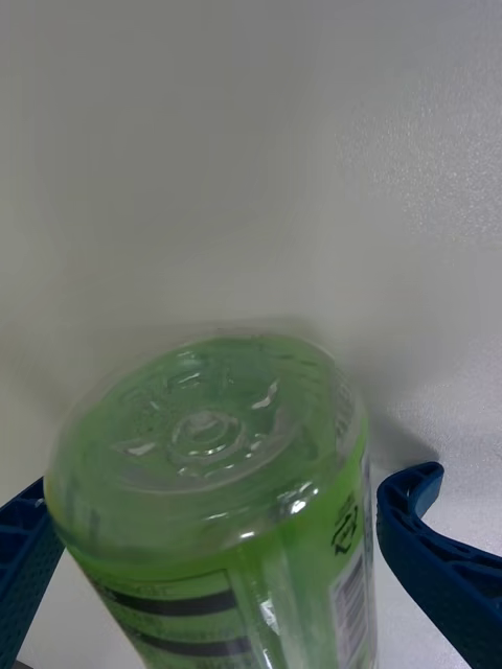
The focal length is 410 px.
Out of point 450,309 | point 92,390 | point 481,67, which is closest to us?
point 481,67

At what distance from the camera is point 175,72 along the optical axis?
82mm

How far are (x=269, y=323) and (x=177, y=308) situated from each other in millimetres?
25

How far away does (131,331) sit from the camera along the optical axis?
0.381ft

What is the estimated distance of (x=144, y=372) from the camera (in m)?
0.118

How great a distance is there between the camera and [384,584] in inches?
6.19

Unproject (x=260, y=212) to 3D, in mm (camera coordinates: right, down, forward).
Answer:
(3, -28, 93)

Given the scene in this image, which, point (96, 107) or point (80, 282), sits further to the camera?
point (80, 282)

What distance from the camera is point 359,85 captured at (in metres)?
0.078

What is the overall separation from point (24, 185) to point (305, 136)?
0.068 m

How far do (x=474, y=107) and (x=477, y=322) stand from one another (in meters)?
0.047

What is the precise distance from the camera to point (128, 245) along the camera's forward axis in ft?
0.337

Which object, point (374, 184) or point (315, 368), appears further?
point (315, 368)

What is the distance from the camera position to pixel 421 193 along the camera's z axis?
0.281 feet

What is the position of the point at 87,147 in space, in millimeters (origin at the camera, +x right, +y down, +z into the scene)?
(-36, -43, 92)

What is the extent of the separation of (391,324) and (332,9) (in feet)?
0.216

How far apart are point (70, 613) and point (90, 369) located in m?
0.169

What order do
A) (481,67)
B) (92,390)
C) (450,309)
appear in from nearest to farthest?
(481,67), (450,309), (92,390)

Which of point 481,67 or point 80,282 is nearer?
point 481,67

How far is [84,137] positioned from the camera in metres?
0.091

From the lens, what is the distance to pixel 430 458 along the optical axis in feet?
0.397

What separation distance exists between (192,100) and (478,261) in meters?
0.070

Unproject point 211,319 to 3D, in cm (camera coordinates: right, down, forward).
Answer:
(-0.9, -0.5, 11.0)
